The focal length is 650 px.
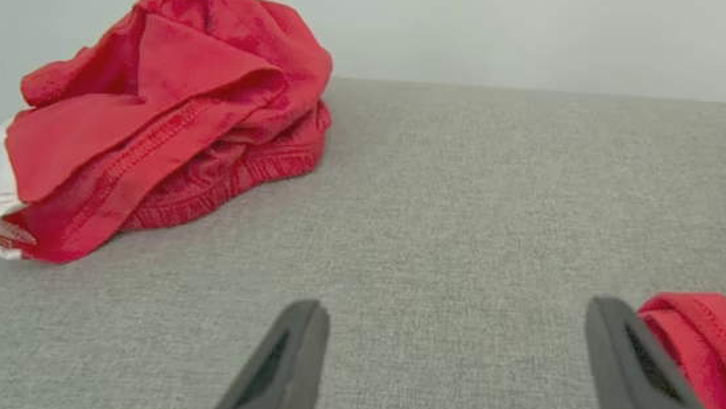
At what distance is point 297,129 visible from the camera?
0.324 m

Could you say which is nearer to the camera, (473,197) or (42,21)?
(473,197)

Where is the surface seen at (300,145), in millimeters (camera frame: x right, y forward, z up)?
(-31, 326, 29)

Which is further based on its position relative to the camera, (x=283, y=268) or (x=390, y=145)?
(x=390, y=145)

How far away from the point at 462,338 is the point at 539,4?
43.9cm

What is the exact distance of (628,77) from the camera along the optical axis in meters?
0.605

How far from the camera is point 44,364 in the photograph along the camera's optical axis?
247mm

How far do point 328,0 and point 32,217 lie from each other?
40.9 cm

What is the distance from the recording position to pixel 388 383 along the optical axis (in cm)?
22.1

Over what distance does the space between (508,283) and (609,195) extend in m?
0.083

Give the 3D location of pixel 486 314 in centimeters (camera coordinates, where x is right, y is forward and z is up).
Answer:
(4.6, 24.1, -4.1)

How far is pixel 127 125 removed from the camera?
28.7 cm

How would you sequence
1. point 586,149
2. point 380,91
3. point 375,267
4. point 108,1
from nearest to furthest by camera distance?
point 375,267
point 586,149
point 380,91
point 108,1

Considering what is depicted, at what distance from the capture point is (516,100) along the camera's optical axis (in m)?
0.413

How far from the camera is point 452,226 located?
28.9 cm

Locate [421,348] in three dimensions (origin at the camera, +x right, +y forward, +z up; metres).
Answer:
(0.020, 0.232, -0.052)

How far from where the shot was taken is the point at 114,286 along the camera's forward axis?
0.277 meters

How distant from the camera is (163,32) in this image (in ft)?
1.105

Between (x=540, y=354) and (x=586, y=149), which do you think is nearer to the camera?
(x=540, y=354)

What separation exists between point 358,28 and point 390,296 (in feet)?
1.411

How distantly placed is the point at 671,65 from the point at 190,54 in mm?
462

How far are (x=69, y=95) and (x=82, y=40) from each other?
0.373 m

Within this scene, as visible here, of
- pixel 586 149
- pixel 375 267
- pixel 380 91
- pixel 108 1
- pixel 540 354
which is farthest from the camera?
pixel 108 1
